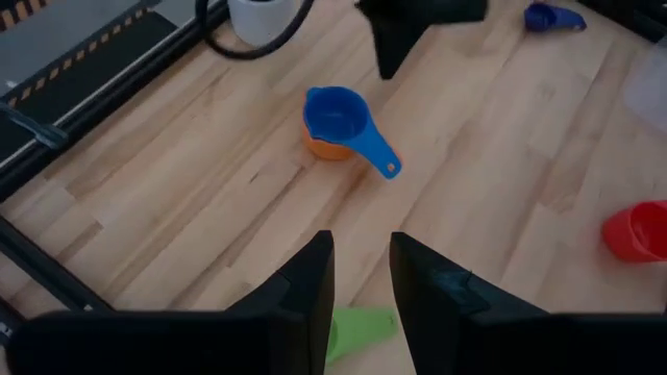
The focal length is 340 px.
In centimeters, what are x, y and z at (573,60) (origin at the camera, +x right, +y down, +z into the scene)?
(40.6, -22.2, 56.9)

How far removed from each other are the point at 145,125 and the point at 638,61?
80.6 centimetres

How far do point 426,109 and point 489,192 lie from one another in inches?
5.81

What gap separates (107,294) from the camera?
0.360m

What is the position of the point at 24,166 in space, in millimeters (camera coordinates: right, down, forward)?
(-358, -28, 384)

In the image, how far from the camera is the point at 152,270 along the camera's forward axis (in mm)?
373

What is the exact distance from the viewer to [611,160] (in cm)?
50.1

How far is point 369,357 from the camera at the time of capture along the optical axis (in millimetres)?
366

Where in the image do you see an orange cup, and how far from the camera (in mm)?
(328, 148), 422 mm

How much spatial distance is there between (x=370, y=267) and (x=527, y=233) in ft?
0.717

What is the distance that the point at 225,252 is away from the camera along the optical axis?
389 millimetres

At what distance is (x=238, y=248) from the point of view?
1.290 feet

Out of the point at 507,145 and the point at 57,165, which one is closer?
the point at 57,165

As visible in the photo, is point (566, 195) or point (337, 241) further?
point (566, 195)

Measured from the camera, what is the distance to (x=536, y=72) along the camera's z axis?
1.804 feet

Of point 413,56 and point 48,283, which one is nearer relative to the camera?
point 48,283

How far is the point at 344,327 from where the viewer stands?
0.350 meters

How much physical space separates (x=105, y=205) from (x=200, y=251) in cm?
12.7
